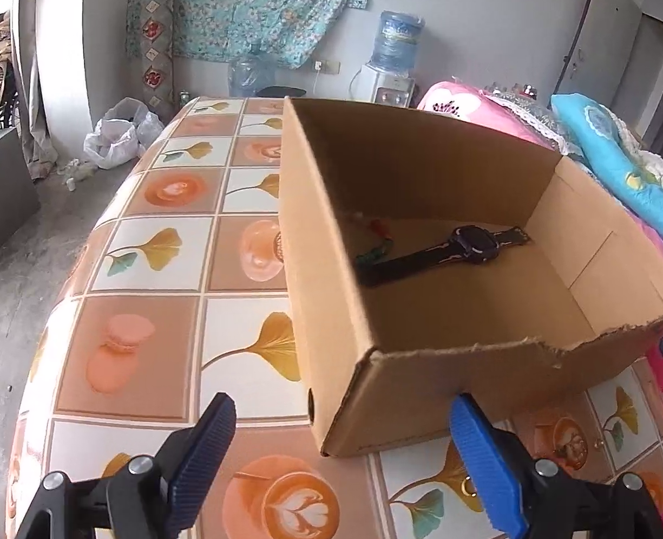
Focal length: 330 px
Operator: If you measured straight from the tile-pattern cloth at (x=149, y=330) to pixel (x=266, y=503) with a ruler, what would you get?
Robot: About 13.5 cm
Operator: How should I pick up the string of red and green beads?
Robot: Gently, without tugging the beads
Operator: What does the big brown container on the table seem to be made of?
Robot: It seems to be made of corrugated cardboard.
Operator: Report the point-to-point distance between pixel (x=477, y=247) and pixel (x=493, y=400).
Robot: About 19.0 cm
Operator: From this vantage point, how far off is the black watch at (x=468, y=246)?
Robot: About 29.2 cm
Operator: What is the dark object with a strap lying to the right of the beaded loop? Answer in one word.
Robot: Watch
